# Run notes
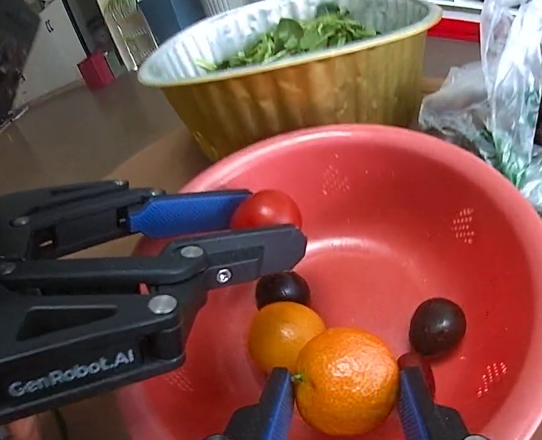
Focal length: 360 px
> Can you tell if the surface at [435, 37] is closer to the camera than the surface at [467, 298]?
No
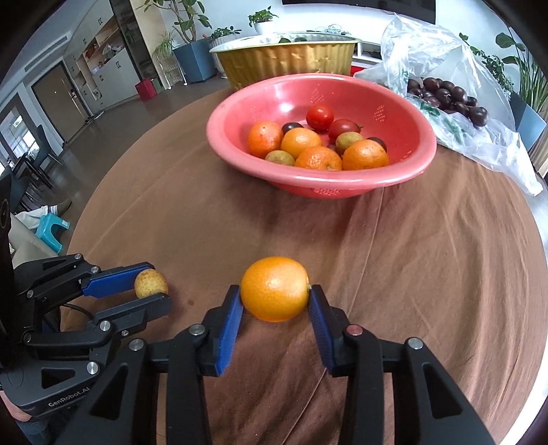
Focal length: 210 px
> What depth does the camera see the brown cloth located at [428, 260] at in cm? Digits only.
11.8
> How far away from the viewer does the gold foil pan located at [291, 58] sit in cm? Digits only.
17.7
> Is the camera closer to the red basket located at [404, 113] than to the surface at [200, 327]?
No
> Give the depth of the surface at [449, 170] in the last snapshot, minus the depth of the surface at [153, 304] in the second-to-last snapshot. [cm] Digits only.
6.7
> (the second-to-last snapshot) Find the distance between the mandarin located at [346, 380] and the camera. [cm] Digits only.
9.6
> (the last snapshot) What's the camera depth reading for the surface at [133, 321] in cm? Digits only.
9.9
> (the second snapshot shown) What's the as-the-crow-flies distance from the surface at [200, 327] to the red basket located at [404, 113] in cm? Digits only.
21.2
